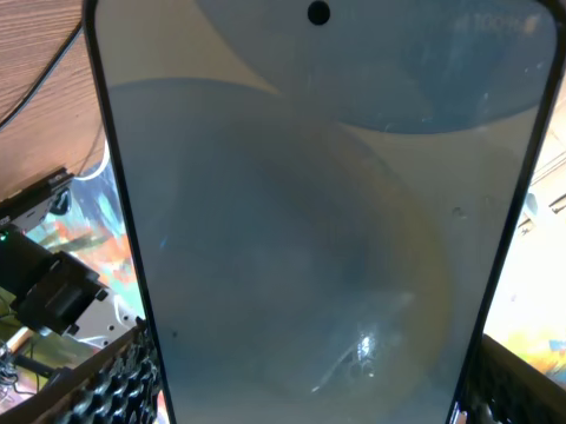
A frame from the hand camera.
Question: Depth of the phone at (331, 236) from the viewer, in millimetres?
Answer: 74 mm

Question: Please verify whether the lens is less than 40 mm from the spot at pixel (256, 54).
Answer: Nope

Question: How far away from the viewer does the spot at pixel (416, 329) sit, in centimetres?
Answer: 7.9 cm

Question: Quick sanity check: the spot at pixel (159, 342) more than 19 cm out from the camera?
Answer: Nope

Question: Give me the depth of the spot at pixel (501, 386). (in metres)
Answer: 0.072 m

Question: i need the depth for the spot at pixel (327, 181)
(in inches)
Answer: 2.7 in

